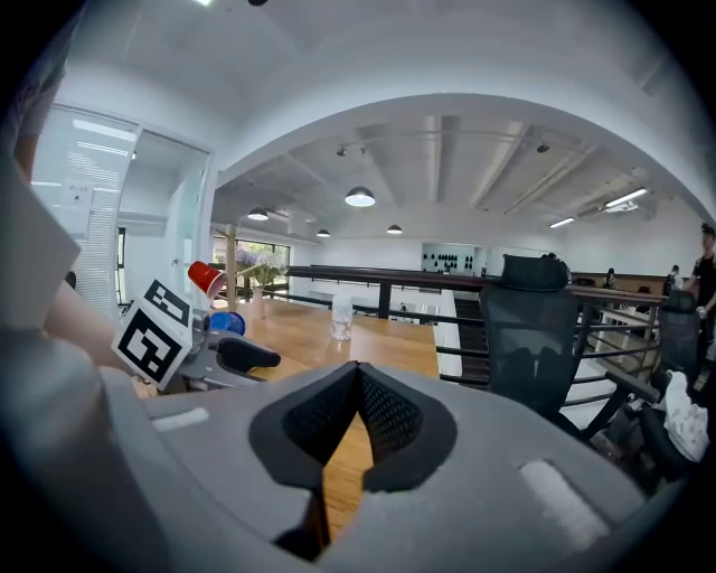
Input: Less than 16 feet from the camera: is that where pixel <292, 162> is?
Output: Yes.
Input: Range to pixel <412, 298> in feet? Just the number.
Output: 19.4
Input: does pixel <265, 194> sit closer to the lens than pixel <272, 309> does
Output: No.
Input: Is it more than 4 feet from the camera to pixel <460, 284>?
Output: No.
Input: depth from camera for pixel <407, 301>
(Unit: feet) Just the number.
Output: 19.5
